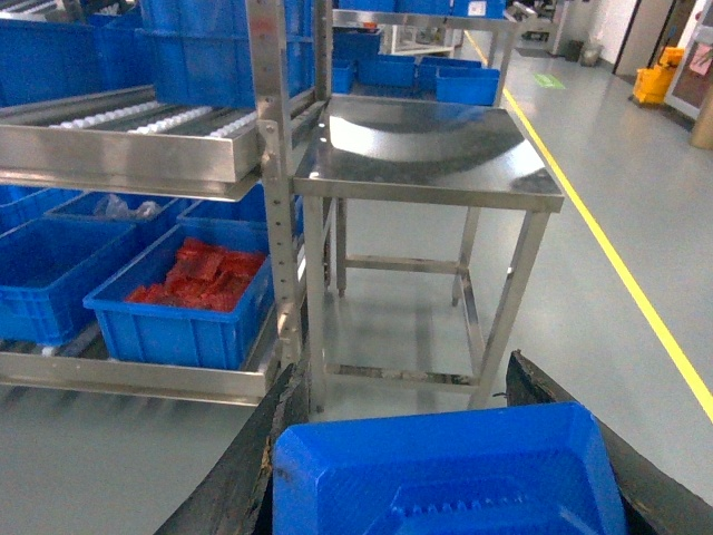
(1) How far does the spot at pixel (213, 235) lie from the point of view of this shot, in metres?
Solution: 1.375 m
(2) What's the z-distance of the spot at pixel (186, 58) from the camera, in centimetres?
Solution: 108.4 cm
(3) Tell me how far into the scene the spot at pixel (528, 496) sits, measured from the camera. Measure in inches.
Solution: 2.5 in
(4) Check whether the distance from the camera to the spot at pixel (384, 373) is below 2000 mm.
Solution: yes
